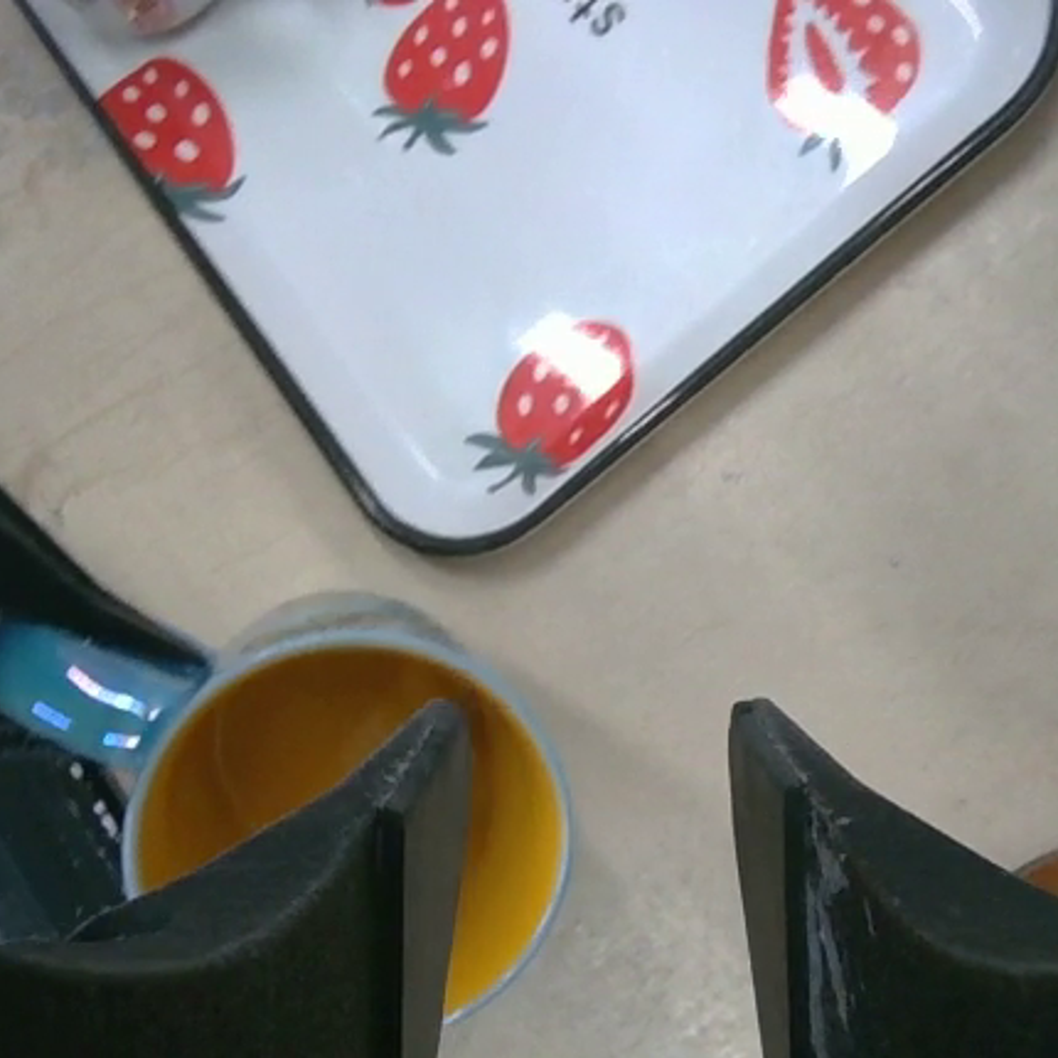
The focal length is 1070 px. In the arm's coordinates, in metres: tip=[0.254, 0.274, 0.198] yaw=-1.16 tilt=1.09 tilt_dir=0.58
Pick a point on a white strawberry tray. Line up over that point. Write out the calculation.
White strawberry tray: pixel (515, 198)
Going straight down, the gripper lands at: (786, 753)
Gap right in the image ≈ -0.084 m
Gap up in the image ≈ 0.186 m
Image right, in the arm's axes = (cos(yaw), sin(yaw)) = (cos(-1.16), sin(-1.16)) = (0.399, -0.917)
Image up, in the arm's axes = (-sin(yaw), cos(yaw)) = (0.917, 0.399)
Move = gap right · image right + gap up · image up = -0.084 · (0.399, -0.917) + 0.186 · (0.917, 0.399) = (0.137, 0.151) m
Target = tip + move = (0.254, 0.274) + (0.137, 0.151) = (0.391, 0.425) m
Length of the move = √(0.137² + 0.151²) = 0.204 m
Already lined up (within 0.02 m)? 0.204 ≥ 0.02, so no
